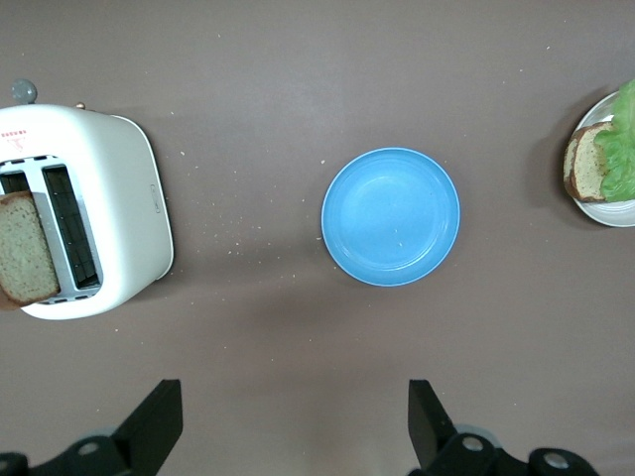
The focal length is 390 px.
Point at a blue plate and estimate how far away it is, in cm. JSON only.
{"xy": [391, 212], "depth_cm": 56.1}
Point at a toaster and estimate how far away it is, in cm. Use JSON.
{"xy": [84, 163], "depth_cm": 37.8}
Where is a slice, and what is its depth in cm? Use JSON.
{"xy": [30, 282], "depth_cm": 36.6}
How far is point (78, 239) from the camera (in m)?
0.418
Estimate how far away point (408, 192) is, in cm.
55.5
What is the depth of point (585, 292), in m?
0.608
